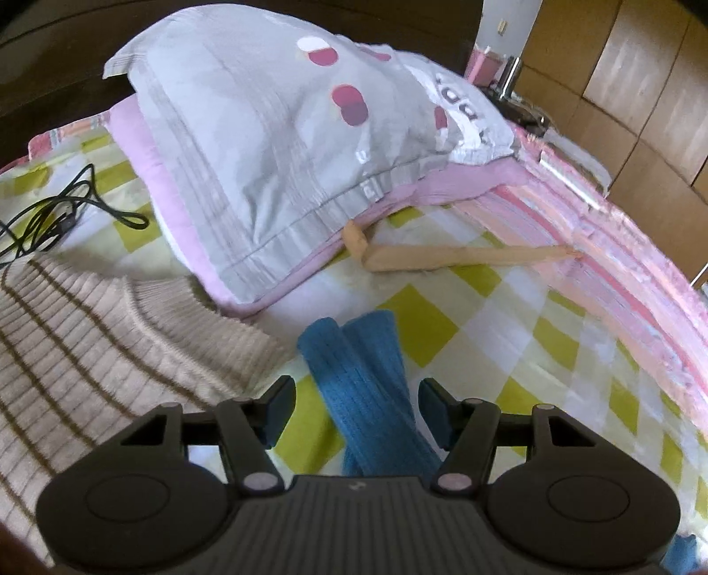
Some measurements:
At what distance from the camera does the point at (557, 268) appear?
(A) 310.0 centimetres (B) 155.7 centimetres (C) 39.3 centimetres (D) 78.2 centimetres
C
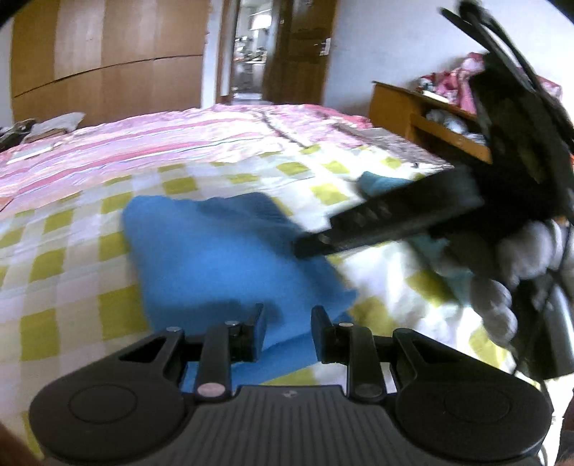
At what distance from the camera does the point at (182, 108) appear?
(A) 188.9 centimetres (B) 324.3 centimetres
A
